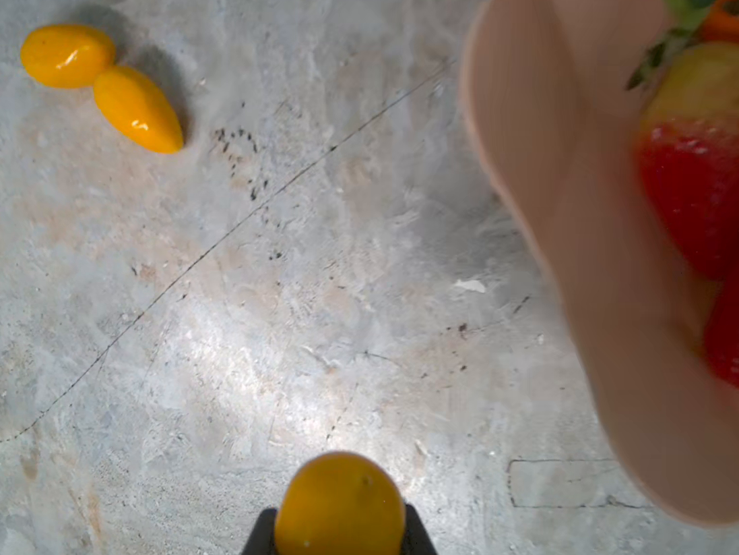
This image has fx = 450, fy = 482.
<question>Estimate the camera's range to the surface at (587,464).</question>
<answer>Somewhere near 0.182 m.</answer>
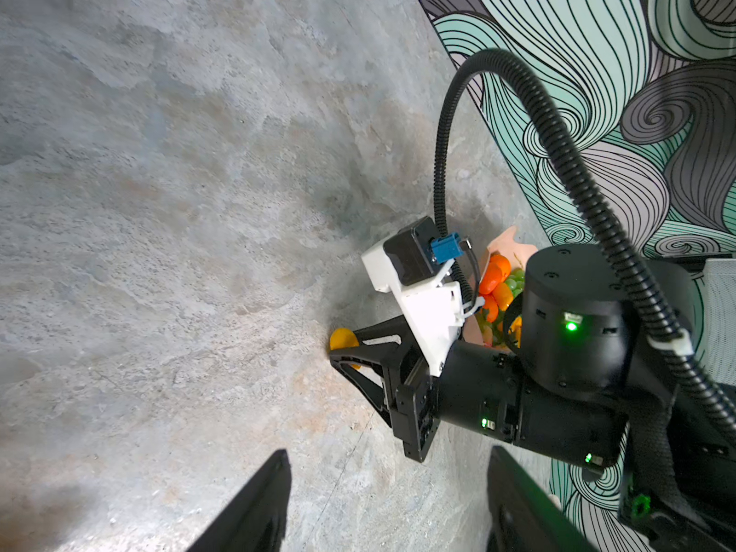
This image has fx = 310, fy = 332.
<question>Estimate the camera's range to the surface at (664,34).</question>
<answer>Somewhere near 0.395 m.</answer>
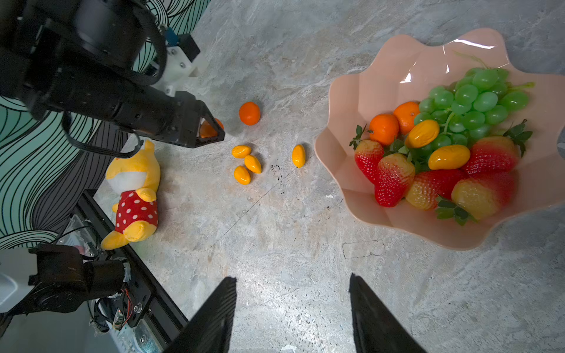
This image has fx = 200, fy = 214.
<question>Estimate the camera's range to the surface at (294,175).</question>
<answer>Somewhere near 0.342 m.</answer>
